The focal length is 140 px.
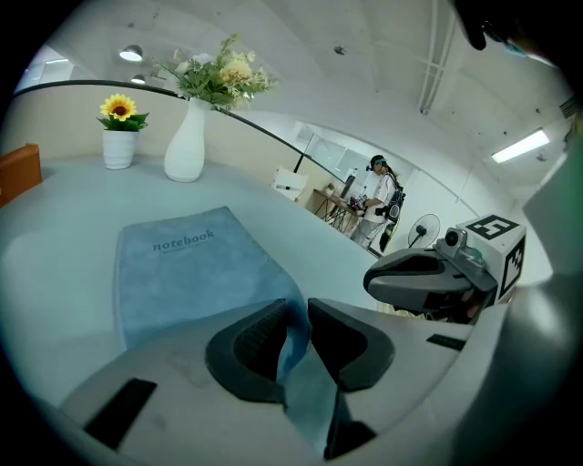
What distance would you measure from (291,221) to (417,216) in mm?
3481

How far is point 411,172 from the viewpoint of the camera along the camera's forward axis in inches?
96.75

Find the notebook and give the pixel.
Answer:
[183, 268]

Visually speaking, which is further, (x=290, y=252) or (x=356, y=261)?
(x=356, y=261)

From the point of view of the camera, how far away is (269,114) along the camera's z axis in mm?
3574

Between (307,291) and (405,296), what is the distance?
0.395 feet

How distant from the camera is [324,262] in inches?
10.55

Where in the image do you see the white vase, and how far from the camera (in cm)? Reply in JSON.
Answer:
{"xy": [184, 150], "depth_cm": 24.1}

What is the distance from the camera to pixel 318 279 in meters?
0.21

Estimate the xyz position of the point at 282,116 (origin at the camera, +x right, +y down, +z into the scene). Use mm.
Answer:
(-361, -3524, 3400)

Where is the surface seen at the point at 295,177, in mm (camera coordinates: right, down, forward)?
(5, -381, 912)

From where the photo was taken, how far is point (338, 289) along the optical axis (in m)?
0.21

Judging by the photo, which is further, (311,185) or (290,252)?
(311,185)

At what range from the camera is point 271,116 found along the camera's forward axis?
11.711ft

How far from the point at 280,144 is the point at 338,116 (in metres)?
3.21

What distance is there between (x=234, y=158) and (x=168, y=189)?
53.3 centimetres

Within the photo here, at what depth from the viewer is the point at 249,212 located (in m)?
0.30

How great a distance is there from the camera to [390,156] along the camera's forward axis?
2.61 m
